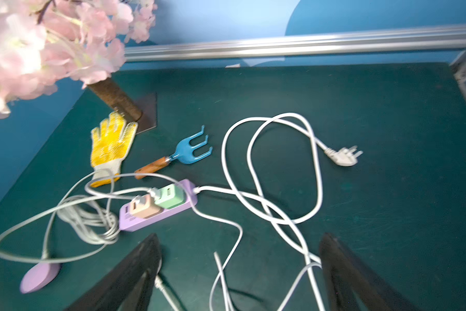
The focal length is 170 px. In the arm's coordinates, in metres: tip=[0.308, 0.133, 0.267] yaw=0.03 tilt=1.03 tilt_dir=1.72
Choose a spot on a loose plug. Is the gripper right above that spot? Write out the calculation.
Loose plug: at (344, 157)
Spot straight below the gripper: (266, 257)
Offset right in the image: about 0.165 m
Offset up in the image: about 0.154 m
Image right, in the arm's axes = (cos(yaw), sin(yaw)) = (cos(0.03), sin(0.03)) = (1.000, 0.030)
Image up, in the arm's axes = (-sin(yaw), cos(yaw)) = (-0.030, 1.000)
Move = offset right * image right + offset up * image up = 0.165 * (1.000, 0.030) + 0.154 * (-0.030, 1.000) = (0.160, 0.159) m
New position = tip + move = (0.308, 0.133) + (0.160, 0.159) = (0.468, 0.292) m
Length of the move = sqrt(0.160^2 + 0.159^2) = 0.226 m
Lined up (within 0.02 m)? 0.226 >= 0.02, so no
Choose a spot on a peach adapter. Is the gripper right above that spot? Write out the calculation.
Peach adapter: at (144, 207)
Spot straight below the gripper: (266, 257)
Offset right in the image: about -0.213 m
Offset up in the image: about 0.070 m
Image right, in the arm's axes = (cos(yaw), sin(yaw)) = (cos(0.03), sin(0.03)) = (1.000, 0.030)
Image up, in the arm's axes = (-sin(yaw), cos(yaw)) = (-0.030, 1.000)
Move = offset right * image right + offset up * image up = -0.213 * (1.000, 0.030) + 0.070 * (-0.030, 1.000) = (-0.215, 0.064) m
New position = tip + move = (0.308, 0.133) + (-0.215, 0.064) = (0.093, 0.197) m
Length of the move = sqrt((-0.215)^2 + 0.064^2) = 0.224 m
Lined up (within 0.02 m)? 0.224 >= 0.02, so no
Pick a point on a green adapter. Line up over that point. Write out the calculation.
Green adapter: at (169, 196)
Spot straight below the gripper: (266, 257)
Offset right in the image: about -0.167 m
Offset up in the image: about 0.088 m
Image right, in the arm's axes = (cos(yaw), sin(yaw)) = (cos(0.03), sin(0.03)) = (1.000, 0.030)
Image up, in the arm's axes = (-sin(yaw), cos(yaw)) = (-0.030, 1.000)
Move = offset right * image right + offset up * image up = -0.167 * (1.000, 0.030) + 0.088 * (-0.030, 1.000) = (-0.170, 0.083) m
New position = tip + move = (0.308, 0.133) + (-0.170, 0.083) = (0.138, 0.216) m
Length of the move = sqrt((-0.170)^2 + 0.083^2) = 0.189 m
Lined up to begin with (within 0.02 m)? 0.189 >= 0.02, so no
